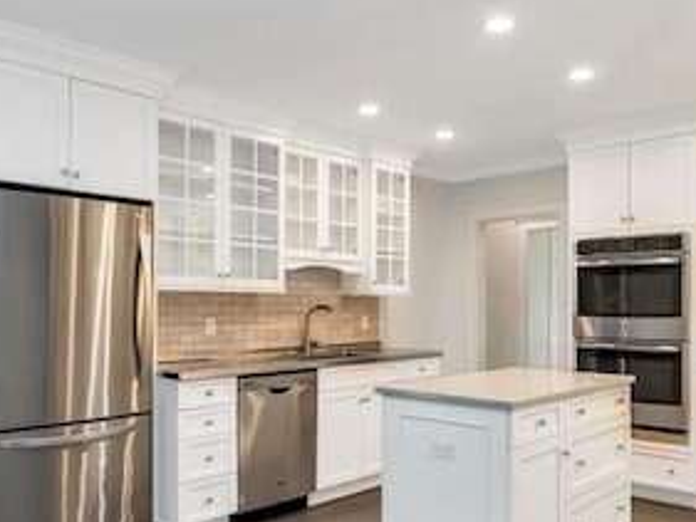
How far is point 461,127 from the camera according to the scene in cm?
485

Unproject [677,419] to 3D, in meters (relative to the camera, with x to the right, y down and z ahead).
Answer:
(2.07, 1.01, 4.23)

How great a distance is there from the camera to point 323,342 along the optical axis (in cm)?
524

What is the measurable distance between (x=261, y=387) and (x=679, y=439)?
2.64m

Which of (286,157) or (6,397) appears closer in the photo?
(6,397)

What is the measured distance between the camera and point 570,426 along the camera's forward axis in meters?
2.94

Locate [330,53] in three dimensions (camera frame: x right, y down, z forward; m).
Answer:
(-0.09, -1.03, 3.47)

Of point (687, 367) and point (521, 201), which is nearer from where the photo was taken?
point (687, 367)

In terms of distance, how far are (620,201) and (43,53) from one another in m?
3.58

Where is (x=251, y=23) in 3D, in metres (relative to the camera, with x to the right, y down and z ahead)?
(-0.43, -1.04, 3.09)

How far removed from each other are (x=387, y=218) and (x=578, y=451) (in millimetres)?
2762

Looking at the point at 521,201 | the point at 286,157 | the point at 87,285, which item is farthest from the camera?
the point at 521,201

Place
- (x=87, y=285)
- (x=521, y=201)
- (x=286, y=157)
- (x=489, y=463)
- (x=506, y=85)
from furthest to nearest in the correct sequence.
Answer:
(x=521, y=201) → (x=286, y=157) → (x=506, y=85) → (x=87, y=285) → (x=489, y=463)

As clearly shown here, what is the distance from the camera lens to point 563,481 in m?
2.87

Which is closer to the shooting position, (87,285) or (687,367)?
(87,285)

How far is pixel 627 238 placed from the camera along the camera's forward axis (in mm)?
4540

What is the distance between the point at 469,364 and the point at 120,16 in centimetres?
430

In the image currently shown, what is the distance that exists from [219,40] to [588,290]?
116 inches

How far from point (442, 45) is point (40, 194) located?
202cm

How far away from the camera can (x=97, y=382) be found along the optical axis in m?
3.25

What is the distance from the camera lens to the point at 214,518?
3639 millimetres

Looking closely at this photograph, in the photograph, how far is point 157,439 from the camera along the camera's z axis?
357 centimetres

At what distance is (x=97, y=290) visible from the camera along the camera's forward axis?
3.29m
